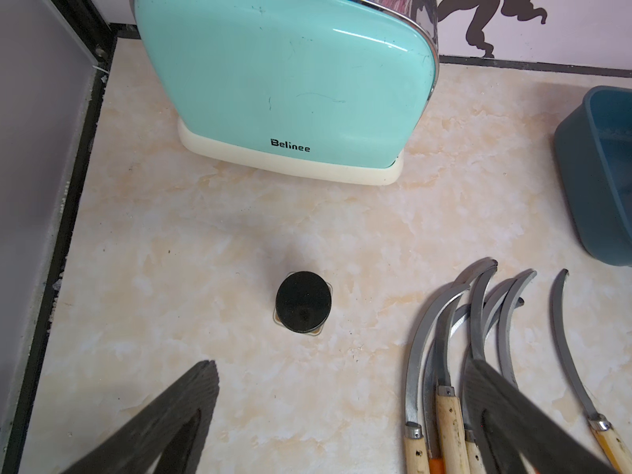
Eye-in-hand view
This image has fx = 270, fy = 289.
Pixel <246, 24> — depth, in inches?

Close to 6.9 inches.

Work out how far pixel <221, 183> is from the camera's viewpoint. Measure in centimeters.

33.2 centimeters from the camera.

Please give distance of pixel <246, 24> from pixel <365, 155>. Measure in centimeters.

roughly 15.8 centimeters

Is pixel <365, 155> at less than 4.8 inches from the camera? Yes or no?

no

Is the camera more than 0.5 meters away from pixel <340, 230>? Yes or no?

no

